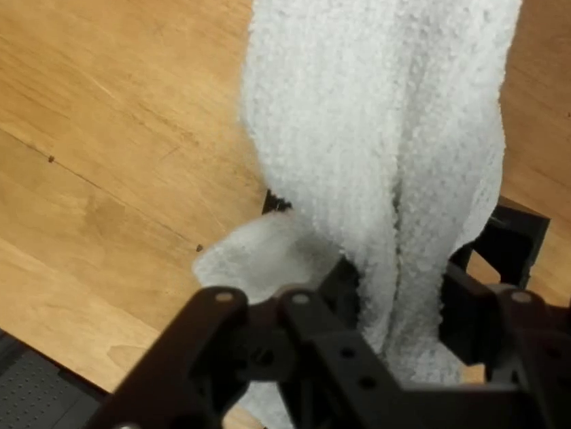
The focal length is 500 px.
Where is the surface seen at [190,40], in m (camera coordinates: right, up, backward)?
(-0.069, 0.127, -0.364)

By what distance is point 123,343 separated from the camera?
41.4 cm

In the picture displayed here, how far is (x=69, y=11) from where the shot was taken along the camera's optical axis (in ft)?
1.211

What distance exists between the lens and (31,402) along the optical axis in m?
1.101

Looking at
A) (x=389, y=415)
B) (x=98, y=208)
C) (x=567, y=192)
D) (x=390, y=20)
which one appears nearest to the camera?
(x=389, y=415)

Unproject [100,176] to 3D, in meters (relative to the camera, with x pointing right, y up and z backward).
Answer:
(-0.143, 0.029, -0.390)

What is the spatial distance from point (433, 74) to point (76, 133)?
31.6 cm

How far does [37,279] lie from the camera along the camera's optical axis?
16.19 inches

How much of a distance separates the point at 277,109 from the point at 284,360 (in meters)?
0.078

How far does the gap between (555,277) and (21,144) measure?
42.0 centimetres

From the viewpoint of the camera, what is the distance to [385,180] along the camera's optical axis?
0.153m

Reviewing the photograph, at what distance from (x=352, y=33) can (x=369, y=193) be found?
0.048m

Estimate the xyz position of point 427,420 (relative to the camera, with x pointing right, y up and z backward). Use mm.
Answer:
(22, -31, -76)

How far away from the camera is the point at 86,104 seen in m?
0.381

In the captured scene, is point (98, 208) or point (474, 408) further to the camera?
point (98, 208)

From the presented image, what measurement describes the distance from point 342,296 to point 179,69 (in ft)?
0.930

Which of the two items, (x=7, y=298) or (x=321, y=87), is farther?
(x=7, y=298)

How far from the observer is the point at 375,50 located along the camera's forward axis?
0.482 feet

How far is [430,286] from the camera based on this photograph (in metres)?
0.142

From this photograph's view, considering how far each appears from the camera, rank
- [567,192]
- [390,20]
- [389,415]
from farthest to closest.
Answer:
1. [567,192]
2. [390,20]
3. [389,415]

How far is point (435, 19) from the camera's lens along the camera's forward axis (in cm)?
14.2

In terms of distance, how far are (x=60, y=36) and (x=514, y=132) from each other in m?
0.340

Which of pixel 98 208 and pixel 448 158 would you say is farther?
pixel 98 208
